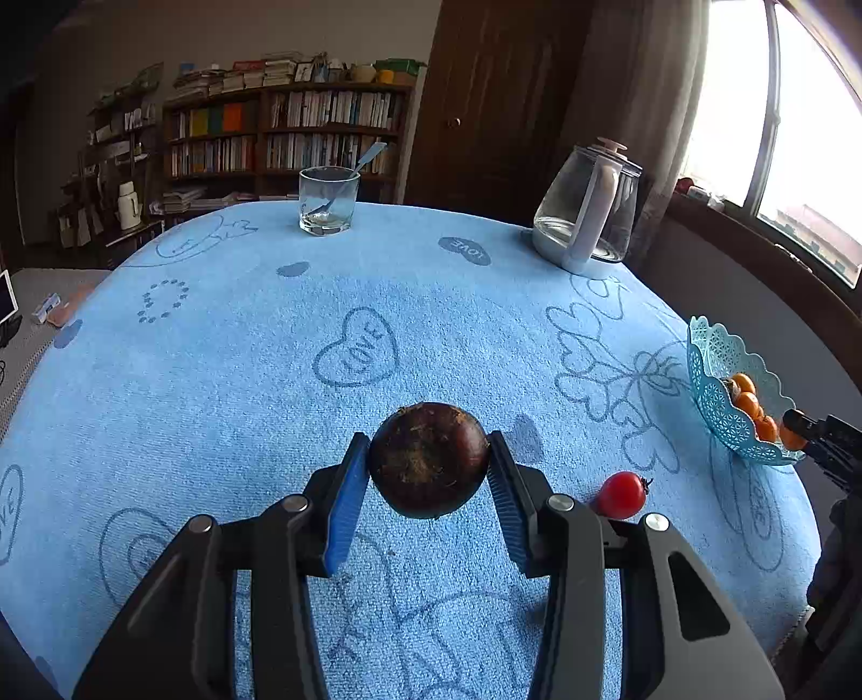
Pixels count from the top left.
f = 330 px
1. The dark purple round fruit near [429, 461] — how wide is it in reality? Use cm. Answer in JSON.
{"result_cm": 4.2}
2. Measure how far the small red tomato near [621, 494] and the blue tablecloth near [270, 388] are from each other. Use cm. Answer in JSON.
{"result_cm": 21.7}
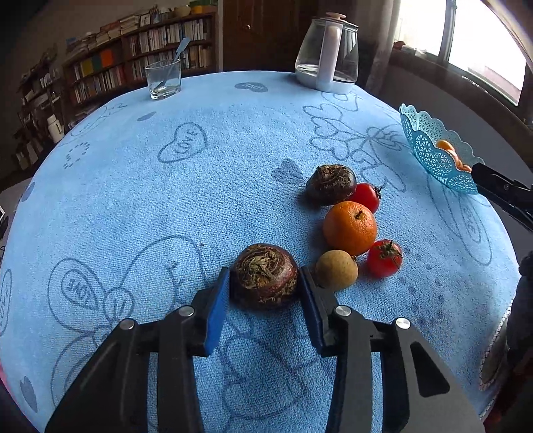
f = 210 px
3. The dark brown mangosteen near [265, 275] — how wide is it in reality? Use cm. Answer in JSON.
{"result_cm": 3.6}
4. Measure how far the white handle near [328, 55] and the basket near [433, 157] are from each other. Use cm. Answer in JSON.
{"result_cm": 26.5}
